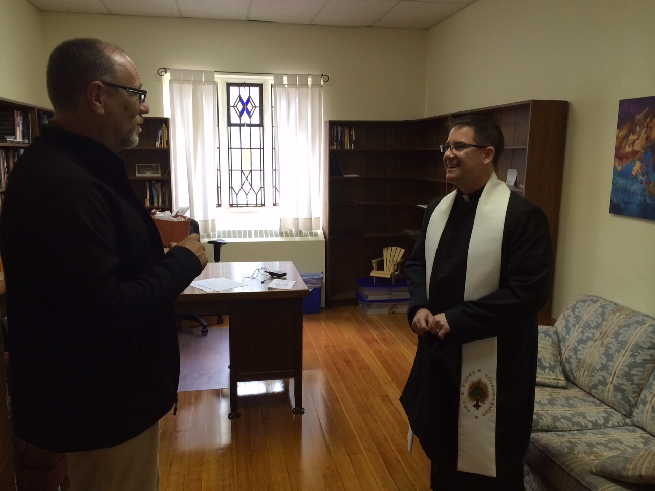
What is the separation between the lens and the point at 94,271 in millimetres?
1019

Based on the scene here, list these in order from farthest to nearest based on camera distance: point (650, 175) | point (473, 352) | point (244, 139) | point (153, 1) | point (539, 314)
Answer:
point (244, 139), point (153, 1), point (539, 314), point (650, 175), point (473, 352)

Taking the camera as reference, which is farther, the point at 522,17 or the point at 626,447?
the point at 522,17

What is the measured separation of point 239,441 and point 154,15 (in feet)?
13.3

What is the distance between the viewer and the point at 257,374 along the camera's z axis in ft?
9.82

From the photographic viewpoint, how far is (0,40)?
148 inches

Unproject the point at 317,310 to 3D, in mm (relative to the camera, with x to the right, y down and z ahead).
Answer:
(-103, 668, 5078)

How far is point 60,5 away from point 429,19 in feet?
11.3

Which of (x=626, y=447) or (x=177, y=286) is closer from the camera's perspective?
(x=177, y=286)

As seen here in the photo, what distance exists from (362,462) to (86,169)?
201 centimetres

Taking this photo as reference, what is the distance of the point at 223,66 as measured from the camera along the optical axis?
496 cm

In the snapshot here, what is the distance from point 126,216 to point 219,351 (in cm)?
303

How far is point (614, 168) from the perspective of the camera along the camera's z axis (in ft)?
9.15

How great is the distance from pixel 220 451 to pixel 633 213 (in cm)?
255

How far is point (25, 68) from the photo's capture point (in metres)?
4.25

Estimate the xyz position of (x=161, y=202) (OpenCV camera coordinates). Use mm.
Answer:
(-1660, -428, 4938)

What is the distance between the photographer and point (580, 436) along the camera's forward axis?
83.0 inches

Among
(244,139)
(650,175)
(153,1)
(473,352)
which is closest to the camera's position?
(473,352)

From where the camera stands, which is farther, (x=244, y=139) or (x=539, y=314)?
(x=244, y=139)

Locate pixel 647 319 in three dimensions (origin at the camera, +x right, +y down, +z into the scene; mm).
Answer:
(1569, 363, 2414)

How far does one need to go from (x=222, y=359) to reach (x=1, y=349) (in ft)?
9.41

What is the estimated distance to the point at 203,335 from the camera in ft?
14.4

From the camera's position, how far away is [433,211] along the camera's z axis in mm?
2092
